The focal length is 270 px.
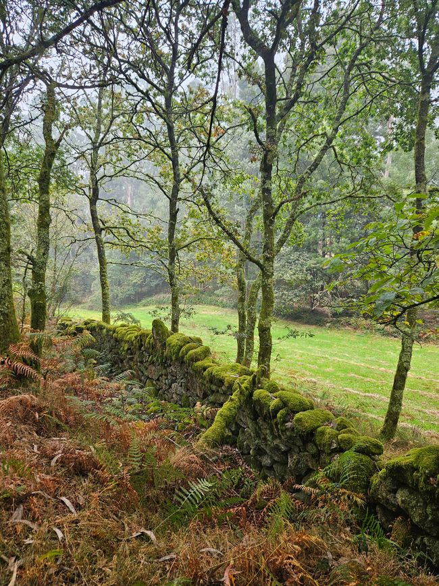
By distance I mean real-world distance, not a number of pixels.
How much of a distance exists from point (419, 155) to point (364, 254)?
4657mm

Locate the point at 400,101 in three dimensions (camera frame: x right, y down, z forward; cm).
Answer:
(389, -413, 578)

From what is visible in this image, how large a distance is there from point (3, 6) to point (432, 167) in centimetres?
2653

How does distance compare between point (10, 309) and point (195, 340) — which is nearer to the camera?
point (10, 309)

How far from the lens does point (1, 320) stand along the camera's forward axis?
380 cm

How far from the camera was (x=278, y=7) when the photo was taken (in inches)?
199

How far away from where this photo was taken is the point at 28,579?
131 cm

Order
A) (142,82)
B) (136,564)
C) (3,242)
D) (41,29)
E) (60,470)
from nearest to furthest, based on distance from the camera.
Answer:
(136,564) → (60,470) → (41,29) → (3,242) → (142,82)

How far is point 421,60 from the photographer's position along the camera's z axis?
491cm

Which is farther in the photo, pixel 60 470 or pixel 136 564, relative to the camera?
pixel 60 470

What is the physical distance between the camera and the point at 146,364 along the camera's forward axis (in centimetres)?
744

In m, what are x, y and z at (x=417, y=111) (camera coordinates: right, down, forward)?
(3.95, -3.61, 5.35)

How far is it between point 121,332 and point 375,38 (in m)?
9.69

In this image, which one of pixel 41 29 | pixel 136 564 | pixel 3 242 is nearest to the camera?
pixel 136 564

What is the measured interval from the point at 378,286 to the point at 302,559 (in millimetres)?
1861

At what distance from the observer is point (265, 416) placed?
11.8 ft

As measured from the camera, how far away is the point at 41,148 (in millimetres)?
6871

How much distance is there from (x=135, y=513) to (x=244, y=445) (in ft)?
7.15

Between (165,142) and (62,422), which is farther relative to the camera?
(165,142)

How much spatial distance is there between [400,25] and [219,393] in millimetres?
7738

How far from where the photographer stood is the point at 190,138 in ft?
24.7

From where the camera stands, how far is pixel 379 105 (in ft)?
20.7

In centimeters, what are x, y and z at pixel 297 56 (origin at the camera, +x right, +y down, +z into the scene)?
(148, -447, 507)
